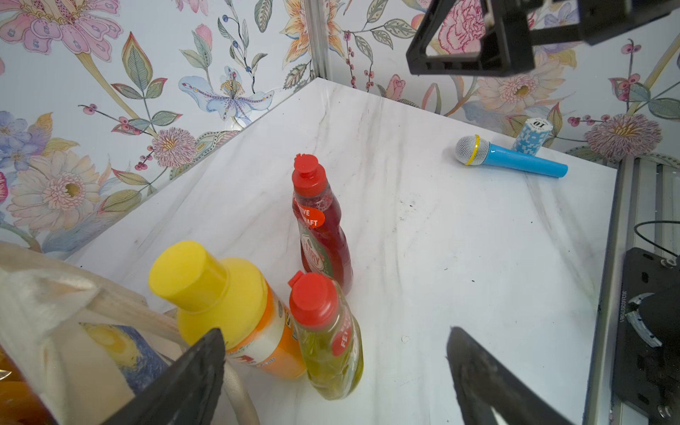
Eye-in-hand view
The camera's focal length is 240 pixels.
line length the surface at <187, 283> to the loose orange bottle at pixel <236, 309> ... 3 cm
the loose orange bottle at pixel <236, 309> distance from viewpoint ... 13 cm
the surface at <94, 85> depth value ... 40 cm
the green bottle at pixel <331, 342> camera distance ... 15 cm
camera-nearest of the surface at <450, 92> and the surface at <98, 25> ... The surface at <98, 25>
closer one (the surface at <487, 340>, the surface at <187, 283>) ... The surface at <187, 283>
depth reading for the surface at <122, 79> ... 42 cm
